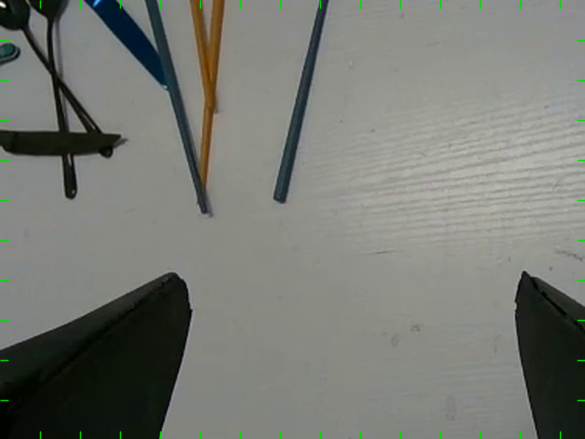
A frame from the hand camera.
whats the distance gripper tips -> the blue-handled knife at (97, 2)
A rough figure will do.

It's 44 centimetres.

